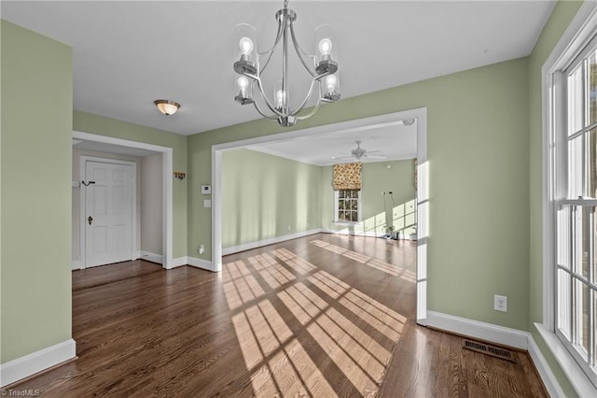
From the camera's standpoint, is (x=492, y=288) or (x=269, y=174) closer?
(x=492, y=288)

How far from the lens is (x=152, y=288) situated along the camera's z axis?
3734mm

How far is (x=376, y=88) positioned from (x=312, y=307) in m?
2.60

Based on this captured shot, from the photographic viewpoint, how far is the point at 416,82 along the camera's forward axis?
2.67 meters

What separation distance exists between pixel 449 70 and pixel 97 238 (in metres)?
6.28

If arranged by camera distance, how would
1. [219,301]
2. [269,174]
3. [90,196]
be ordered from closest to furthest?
[219,301] → [90,196] → [269,174]

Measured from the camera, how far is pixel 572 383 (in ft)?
4.35

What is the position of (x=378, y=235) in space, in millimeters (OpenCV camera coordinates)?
(2598, 1200, 8391)

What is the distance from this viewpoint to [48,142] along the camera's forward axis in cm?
197

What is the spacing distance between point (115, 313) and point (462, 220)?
12.5 feet

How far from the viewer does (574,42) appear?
140 centimetres

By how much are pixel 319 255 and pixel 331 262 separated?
689mm

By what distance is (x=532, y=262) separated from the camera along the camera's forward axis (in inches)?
83.4

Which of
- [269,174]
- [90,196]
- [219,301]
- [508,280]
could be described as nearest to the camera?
[508,280]

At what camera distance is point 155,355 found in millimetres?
2109

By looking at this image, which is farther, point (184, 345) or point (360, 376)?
point (184, 345)

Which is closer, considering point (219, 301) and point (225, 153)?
point (219, 301)

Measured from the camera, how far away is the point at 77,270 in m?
4.66

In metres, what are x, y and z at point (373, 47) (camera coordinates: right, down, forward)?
(0.61, -1.23, 2.09)

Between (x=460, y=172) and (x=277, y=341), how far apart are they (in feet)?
7.59

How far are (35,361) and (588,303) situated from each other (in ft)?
11.8

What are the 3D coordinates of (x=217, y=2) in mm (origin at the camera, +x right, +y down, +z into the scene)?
(-507, -1233, 1618)

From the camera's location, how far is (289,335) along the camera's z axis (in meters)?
2.40
